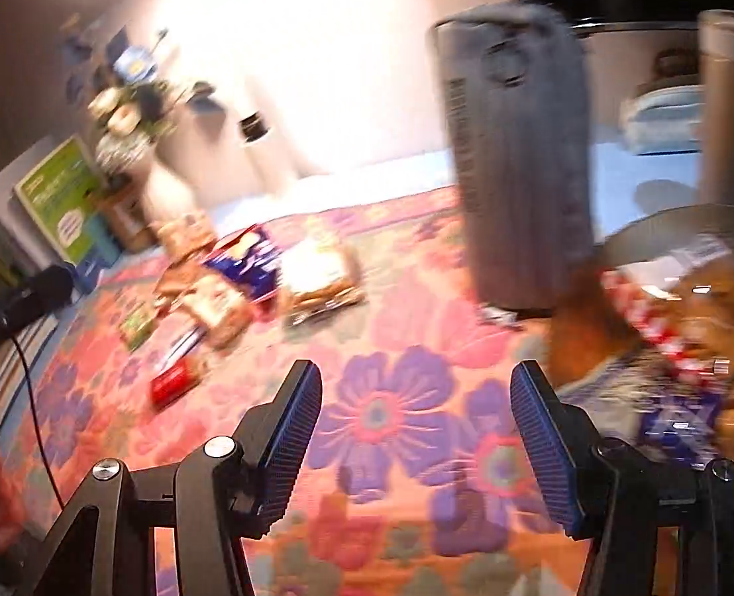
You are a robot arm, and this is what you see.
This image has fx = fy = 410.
Tell me the distance from the camera to the floral cloth seen at (400,417). No need to be exact. Tell me briefly. I'd estimate 27 cm.
depth from camera for the grey canister seen at (513,165)
No need to be exact. Tell me briefly. Its depth is about 21 cm.
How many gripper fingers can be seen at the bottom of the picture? Two gripper fingers.
Does point (170,476) fall at a range of less than 4 cm from the camera? Reply YES or NO. NO
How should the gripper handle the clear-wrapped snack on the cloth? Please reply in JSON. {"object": "clear-wrapped snack", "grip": "gentle, from the sides", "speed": "slow", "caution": "avoid crushing the contents or tearing the wrapper"}
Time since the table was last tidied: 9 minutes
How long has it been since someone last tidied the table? It has been 9 minutes since the table was last tidied.
Now find how far point (623,275) is from the floral cloth seen at (400,417). No need to be exact. Tell me briefly. I get 17 cm.
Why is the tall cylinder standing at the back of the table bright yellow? It's grey, not yellow.
